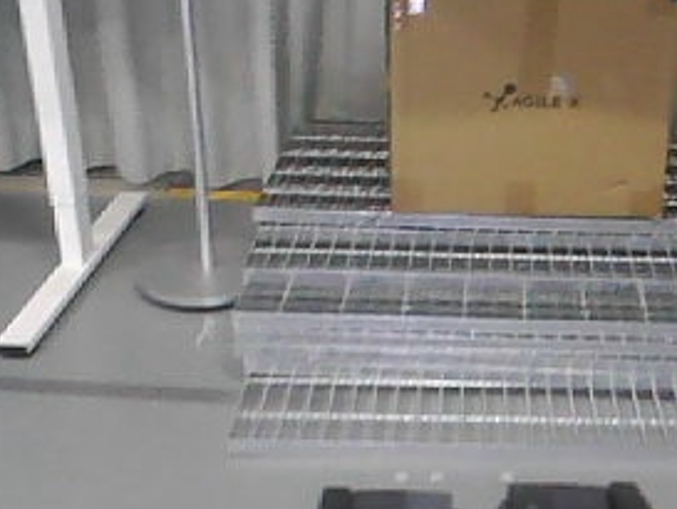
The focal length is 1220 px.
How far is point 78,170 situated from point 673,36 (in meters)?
1.128

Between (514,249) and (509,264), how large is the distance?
5.0 cm

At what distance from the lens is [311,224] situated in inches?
86.84

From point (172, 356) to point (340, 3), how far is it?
3.084 ft

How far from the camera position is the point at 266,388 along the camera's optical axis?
2033 mm

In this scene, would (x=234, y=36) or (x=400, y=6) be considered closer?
(x=400, y=6)

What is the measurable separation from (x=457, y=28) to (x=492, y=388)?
0.596 meters

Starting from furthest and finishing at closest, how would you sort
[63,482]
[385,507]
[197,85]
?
1. [197,85]
2. [63,482]
3. [385,507]

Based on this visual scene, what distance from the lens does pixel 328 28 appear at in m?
2.727

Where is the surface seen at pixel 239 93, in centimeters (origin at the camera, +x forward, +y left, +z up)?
(270.7, 21.3, 35.1)

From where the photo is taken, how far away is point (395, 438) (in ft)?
6.285

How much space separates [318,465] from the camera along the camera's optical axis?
187.0cm

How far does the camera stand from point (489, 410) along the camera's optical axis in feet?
6.434

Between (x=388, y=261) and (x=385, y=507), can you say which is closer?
(x=385, y=507)

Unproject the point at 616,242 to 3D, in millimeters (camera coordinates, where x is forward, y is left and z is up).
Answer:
(2122, -488, 22)

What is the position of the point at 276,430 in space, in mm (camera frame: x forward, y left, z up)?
(1948, 96, -277)

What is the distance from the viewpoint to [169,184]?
2.842 meters

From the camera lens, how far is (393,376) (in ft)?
6.623

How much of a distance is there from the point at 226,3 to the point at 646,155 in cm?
100.6

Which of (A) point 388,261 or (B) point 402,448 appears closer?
(B) point 402,448

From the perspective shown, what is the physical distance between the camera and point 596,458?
1851mm

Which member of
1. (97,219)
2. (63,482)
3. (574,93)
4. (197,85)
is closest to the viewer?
(63,482)

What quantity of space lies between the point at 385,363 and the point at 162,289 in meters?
0.539
